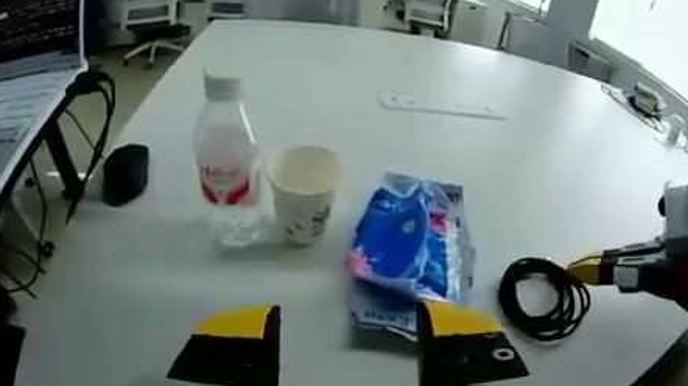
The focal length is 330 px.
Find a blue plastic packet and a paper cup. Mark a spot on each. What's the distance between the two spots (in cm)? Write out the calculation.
Blue plastic packet: at (413, 251), depth ~ 29.9 cm
Paper cup: at (302, 176), depth ~ 30.6 cm
Difference in the image plane ~ 12.6 cm
Depth difference = 30.6 - 29.9 = 0.7 cm
Distance = sqrt(difference in the image plane**2 + depth difference**2) = sqrt(12.6**2 + 0.7**2) = 12.6 cm
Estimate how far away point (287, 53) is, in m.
0.77
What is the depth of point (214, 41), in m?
0.80
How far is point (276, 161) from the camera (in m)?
0.30
